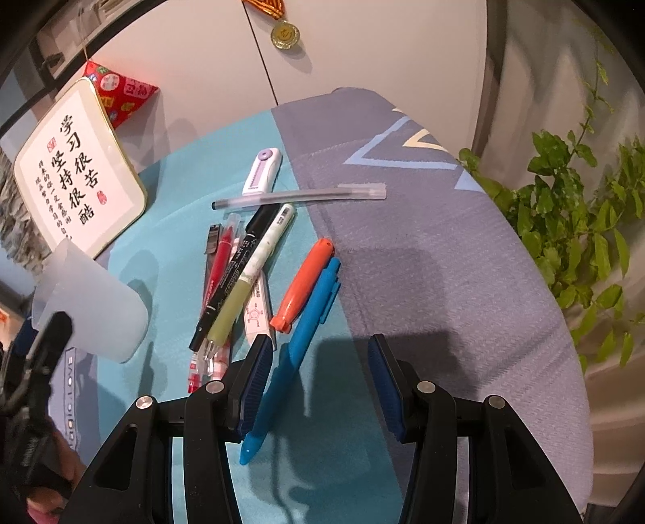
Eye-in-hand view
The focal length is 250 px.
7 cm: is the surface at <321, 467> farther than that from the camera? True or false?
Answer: True
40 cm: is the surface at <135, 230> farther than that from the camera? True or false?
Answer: False
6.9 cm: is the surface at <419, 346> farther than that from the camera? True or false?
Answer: True
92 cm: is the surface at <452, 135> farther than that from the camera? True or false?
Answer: False
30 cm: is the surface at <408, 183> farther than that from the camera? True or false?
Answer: False
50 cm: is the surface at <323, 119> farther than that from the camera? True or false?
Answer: False
